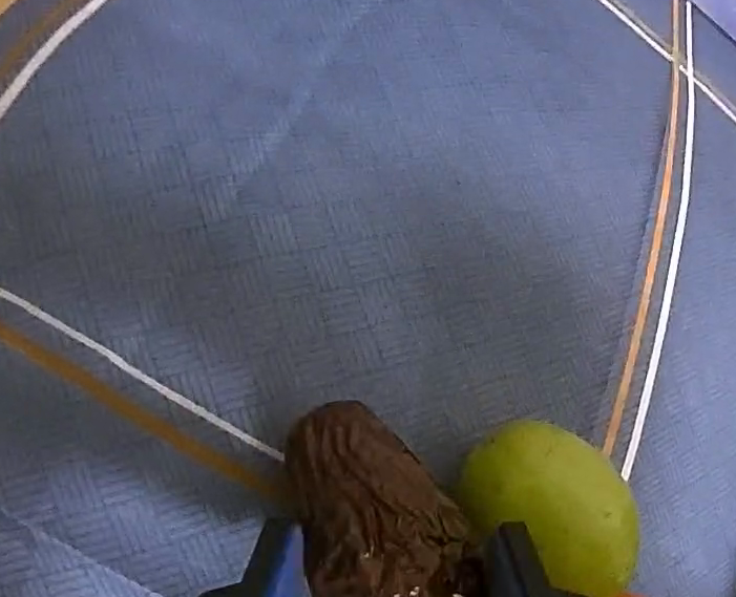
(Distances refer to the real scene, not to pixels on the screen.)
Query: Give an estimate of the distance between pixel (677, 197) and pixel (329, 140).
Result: 135 mm.
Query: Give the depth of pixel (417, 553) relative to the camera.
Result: 110 mm.
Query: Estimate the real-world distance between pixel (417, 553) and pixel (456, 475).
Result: 48 mm.
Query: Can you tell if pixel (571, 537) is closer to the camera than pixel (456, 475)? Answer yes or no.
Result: Yes.
